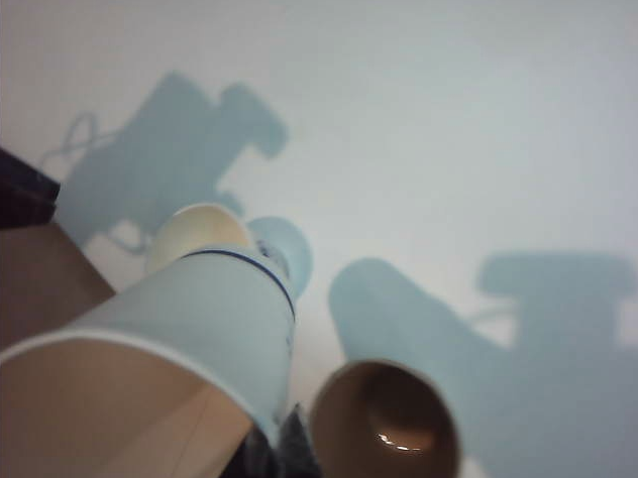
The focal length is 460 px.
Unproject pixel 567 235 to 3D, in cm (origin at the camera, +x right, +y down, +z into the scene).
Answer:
(16.1, -0.2, 29.7)

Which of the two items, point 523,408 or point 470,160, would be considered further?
point 470,160

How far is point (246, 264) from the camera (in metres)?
0.156

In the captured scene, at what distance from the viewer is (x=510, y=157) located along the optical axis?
0.319 meters

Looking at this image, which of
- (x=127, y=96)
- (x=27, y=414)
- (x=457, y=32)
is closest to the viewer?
(x=27, y=414)

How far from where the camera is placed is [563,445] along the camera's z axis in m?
0.276

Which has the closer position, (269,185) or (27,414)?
(27,414)

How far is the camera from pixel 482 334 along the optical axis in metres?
0.303

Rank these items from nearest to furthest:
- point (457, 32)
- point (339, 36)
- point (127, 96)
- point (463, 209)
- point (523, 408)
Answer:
point (523, 408) → point (463, 209) → point (457, 32) → point (339, 36) → point (127, 96)

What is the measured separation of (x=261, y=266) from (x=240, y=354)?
5.8 centimetres

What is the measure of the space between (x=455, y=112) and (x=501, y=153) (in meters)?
0.046

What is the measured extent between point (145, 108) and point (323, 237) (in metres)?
0.223

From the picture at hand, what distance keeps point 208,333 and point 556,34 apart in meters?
0.336

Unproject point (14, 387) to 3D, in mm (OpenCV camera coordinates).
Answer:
(-79, 38, 120)

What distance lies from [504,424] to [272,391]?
0.236 m

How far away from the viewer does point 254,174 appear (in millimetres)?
384

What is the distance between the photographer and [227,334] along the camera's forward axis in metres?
0.111

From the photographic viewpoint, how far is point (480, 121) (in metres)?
0.331

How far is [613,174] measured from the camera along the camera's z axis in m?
0.296

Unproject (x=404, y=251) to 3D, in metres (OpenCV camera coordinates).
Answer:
(0.062, 0.009, 0.330)

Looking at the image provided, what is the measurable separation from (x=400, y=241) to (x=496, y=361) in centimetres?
10.2

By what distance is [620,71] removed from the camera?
1.005 ft

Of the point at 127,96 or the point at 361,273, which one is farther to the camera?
the point at 127,96
